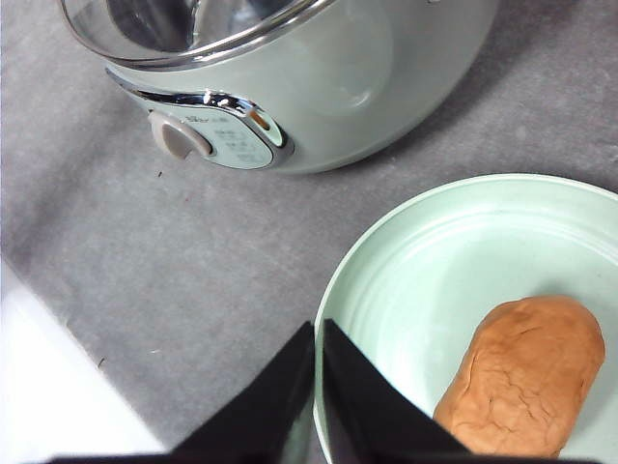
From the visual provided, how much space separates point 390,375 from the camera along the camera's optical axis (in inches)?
9.80

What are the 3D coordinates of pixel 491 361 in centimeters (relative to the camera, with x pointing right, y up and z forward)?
(7.2, -5.4, 18.2)

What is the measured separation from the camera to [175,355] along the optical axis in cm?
31.5

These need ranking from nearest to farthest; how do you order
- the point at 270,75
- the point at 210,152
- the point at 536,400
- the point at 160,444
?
the point at 536,400, the point at 270,75, the point at 210,152, the point at 160,444

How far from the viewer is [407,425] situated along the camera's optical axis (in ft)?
0.243

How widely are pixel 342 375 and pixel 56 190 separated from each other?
0.428 m

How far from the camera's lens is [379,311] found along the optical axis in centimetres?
25.9

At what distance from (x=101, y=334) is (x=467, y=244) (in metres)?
0.284

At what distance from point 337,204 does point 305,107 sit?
0.303 feet

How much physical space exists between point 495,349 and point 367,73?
0.455ft

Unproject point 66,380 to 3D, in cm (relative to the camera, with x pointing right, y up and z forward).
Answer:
(-19.9, -11.8, 34.8)

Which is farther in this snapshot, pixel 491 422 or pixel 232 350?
pixel 232 350

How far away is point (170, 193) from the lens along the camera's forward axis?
365mm

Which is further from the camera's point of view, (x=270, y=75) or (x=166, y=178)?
(x=166, y=178)

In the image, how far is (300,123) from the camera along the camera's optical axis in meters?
0.231

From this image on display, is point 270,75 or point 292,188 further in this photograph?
point 292,188

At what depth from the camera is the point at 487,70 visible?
285 mm

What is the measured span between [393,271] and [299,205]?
8.8 centimetres

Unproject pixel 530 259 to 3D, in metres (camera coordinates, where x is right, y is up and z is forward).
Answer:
(0.115, -0.015, 0.237)

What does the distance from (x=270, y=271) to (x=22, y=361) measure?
244 mm

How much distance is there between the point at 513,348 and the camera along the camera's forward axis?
0.592 ft

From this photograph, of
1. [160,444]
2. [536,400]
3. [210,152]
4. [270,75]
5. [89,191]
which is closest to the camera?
[536,400]

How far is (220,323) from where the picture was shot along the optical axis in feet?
1.010
